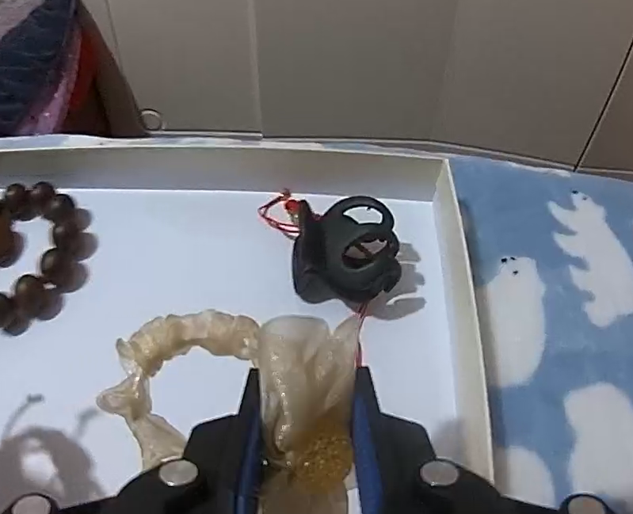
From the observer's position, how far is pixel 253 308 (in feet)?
0.76

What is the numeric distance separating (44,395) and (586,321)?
0.28 meters

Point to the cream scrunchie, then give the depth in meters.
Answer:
(210,368), 0.214 meters

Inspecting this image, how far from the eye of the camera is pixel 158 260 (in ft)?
0.81

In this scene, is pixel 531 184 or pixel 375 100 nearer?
pixel 531 184

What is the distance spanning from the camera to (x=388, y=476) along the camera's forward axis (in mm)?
79

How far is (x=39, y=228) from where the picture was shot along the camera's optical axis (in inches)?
9.99

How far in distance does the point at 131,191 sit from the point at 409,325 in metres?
0.17

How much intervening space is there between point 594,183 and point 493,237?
0.331ft

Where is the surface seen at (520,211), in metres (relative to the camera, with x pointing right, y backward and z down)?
(0.121, -0.272, -0.027)

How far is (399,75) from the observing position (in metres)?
1.00

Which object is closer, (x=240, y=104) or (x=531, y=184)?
(x=531, y=184)

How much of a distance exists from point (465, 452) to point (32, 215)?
0.27 meters

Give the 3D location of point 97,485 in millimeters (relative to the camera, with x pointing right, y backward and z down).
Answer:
(-95, -180, 100)

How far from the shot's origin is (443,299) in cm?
23.8

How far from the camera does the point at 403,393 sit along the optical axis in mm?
211

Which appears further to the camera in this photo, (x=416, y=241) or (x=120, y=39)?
(x=120, y=39)

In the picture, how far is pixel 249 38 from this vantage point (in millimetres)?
937
